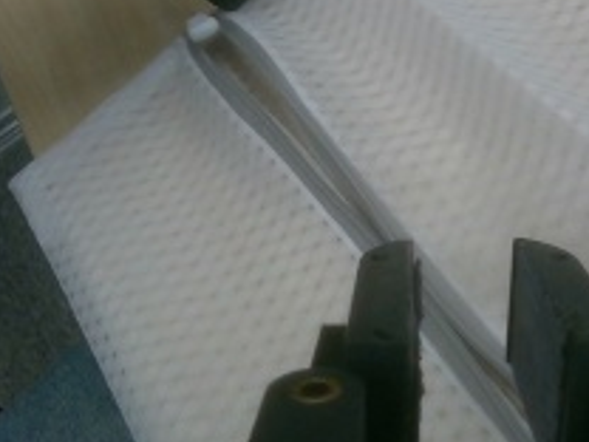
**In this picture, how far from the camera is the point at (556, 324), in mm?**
Depth: 72 millimetres.

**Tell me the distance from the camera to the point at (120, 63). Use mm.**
Approximately 255 millimetres.

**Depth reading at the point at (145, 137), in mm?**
227 millimetres or so.

